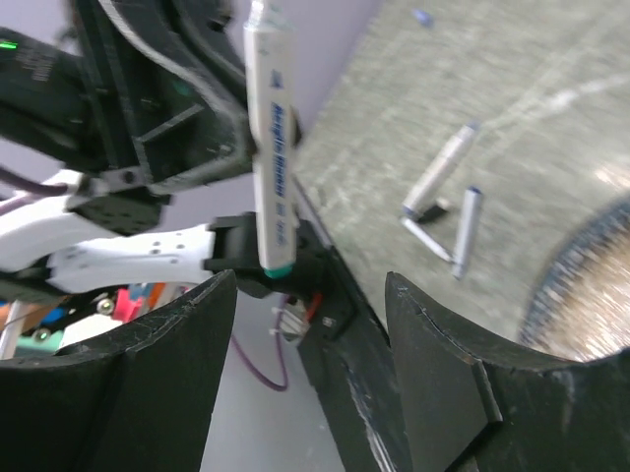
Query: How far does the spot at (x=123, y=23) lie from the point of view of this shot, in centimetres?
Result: 14.9 centimetres
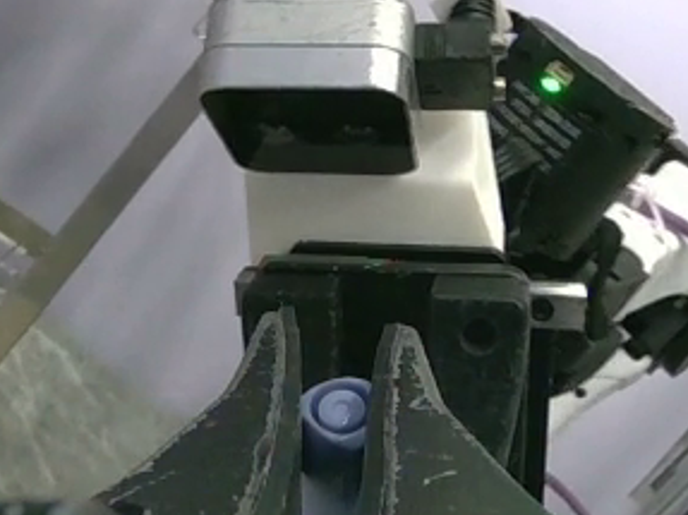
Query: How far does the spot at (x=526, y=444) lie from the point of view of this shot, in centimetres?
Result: 22.3 centimetres
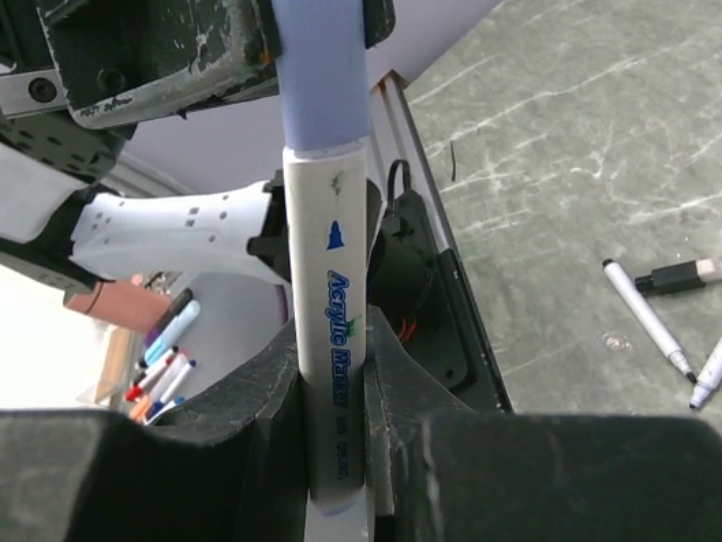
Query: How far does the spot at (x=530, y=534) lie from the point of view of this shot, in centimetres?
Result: 3.0 centimetres
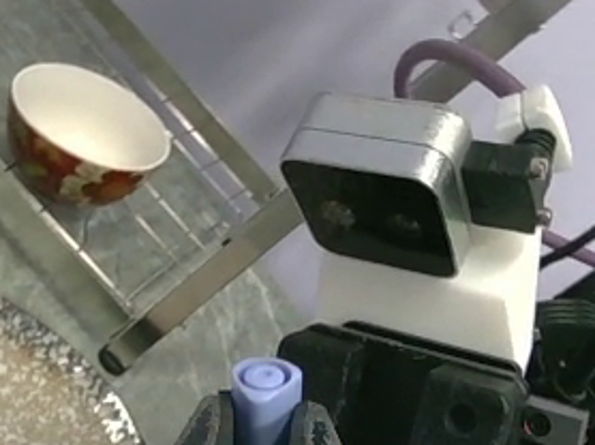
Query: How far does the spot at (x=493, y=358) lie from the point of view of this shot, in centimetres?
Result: 20.5 centimetres
